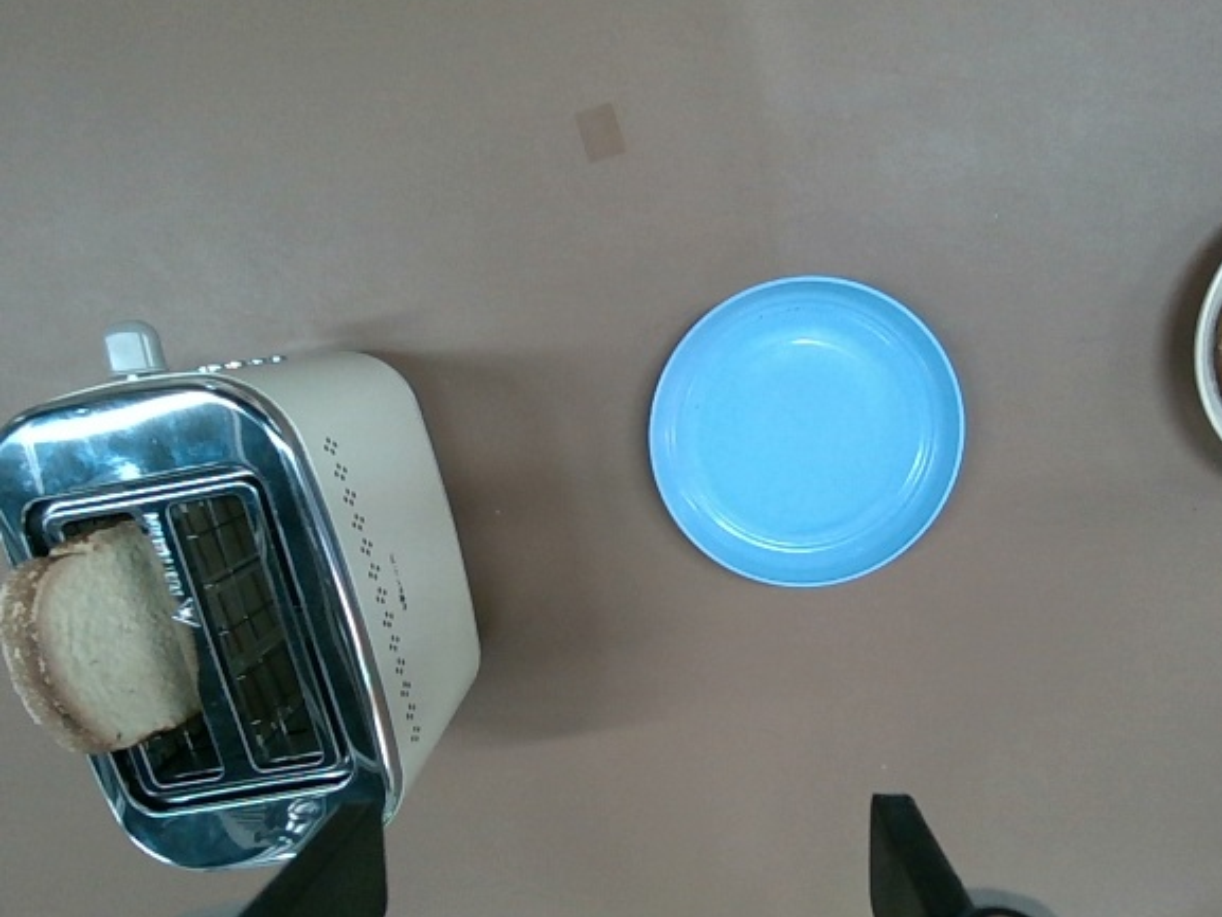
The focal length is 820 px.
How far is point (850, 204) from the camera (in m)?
0.509
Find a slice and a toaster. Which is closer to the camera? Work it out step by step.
Slice: at (94, 644), depth ≈ 36.5 cm
Toaster: at (392, 560), depth ≈ 44.0 cm
Comparison: 36.5 < 44.0
Closer to the camera: slice
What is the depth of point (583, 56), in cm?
49.1
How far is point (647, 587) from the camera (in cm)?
57.2
